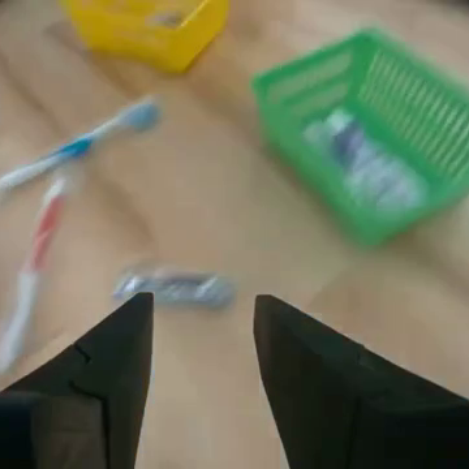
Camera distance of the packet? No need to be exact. 297mm.
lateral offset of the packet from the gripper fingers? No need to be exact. 13mm to the left.
